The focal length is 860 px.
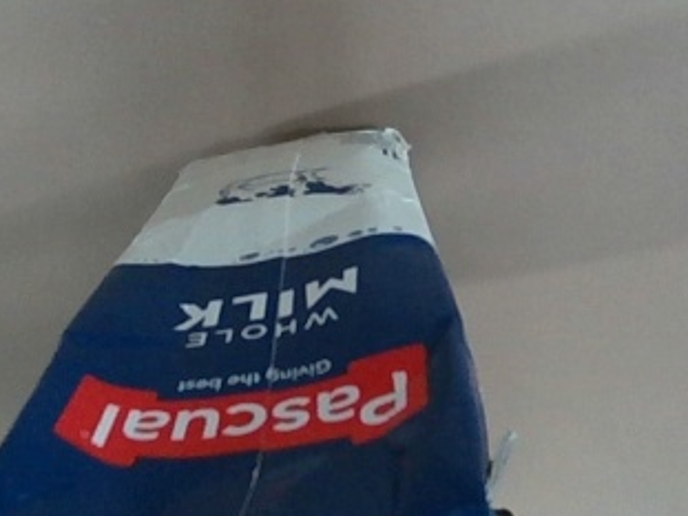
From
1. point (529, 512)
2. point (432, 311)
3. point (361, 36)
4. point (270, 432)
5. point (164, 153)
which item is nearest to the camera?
point (270, 432)

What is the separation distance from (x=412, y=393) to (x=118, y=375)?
51 millimetres

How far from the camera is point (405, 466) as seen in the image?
0.11 m

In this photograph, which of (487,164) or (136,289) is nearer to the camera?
(136,289)

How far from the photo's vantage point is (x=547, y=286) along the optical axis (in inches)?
13.10

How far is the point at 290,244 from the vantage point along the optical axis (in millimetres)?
193

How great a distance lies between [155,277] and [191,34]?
133 mm

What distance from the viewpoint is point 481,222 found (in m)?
0.32

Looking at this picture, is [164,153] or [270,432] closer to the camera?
[270,432]

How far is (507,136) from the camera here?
30.5 centimetres

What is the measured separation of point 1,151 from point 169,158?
62 mm

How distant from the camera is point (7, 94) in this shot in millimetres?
301

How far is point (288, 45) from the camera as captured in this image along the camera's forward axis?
0.29 metres

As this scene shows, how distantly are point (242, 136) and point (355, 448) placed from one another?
205 millimetres

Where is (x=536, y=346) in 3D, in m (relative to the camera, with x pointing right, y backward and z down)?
(0.077, -0.345, 0.035)

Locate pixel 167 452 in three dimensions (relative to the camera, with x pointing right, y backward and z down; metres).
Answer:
(-0.025, -0.122, 0.027)

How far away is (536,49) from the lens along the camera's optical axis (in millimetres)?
290

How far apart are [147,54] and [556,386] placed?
207 mm

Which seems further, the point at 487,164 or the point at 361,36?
the point at 487,164

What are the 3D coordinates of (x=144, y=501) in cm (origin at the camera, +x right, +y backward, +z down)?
(-2.6, -11.1, 3.1)

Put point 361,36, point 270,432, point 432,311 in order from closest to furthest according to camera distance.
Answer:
point 270,432, point 432,311, point 361,36

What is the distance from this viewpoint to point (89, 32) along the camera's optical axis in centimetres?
29.0

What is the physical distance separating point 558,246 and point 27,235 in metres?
0.20
